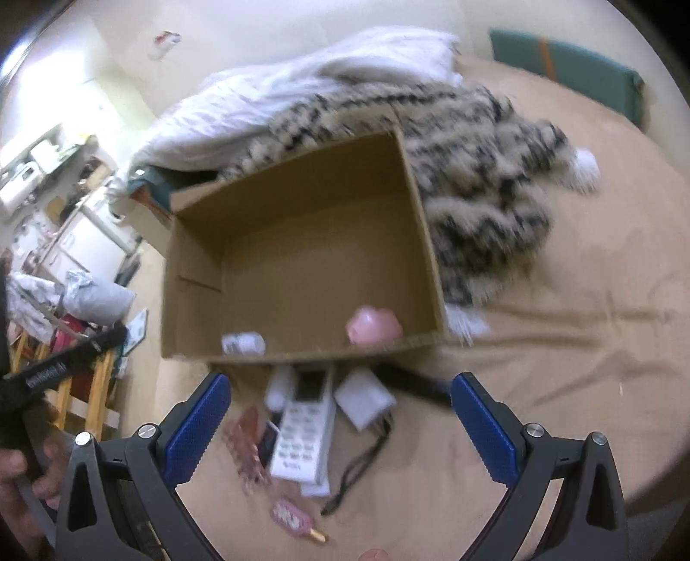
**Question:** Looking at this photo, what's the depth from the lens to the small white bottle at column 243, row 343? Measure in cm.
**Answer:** about 29.4 cm

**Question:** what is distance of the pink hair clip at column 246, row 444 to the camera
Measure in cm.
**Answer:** about 24.4 cm

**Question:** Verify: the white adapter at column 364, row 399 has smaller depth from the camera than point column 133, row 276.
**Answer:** yes

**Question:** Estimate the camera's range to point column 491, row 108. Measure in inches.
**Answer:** about 11.6 in

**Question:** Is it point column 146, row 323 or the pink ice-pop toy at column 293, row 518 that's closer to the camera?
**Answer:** the pink ice-pop toy at column 293, row 518

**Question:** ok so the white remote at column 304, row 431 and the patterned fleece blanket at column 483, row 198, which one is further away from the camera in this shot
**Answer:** the patterned fleece blanket

